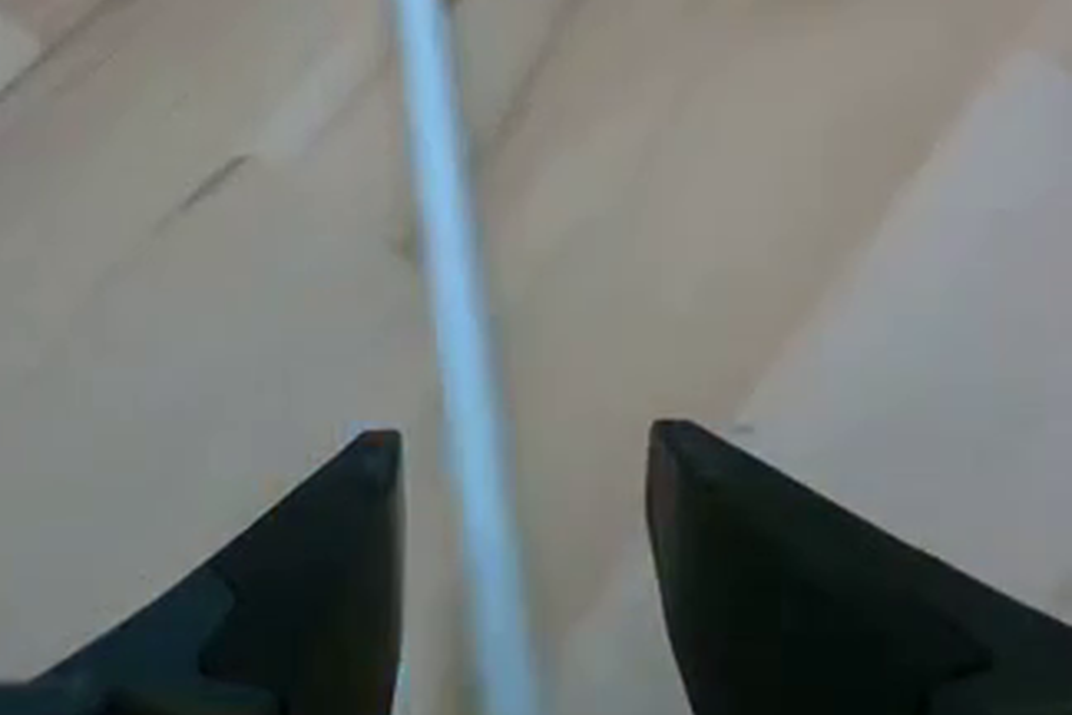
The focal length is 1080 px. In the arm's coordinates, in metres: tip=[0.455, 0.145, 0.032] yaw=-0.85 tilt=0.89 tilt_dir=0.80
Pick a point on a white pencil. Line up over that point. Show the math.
White pencil: at (481, 438)
Where the gripper would land: (526, 567)
Error right in the picture ≈ -0.005 m
Error up in the picture ≈ 0.017 m
Picture right, in the arm's axes = (cos(yaw), sin(yaw)) = (cos(-0.85), sin(-0.85)) = (0.660, -0.751)
Picture up, in the arm's axes = (-sin(yaw), cos(yaw)) = (0.751, 0.660)
Move = error right × picture right + error up × picture up = -0.005 × (0.660, -0.751) + 0.017 × (0.751, 0.660) = (0.009, 0.015) m
New position = tip + move = (0.455, 0.145) + (0.009, 0.015) = (0.464, 0.160) m
Distance to move = √(0.009² + 0.015²) = 0.017 m
Already lined up (within 0.02 m)? 0.017 < 0.02, so yes
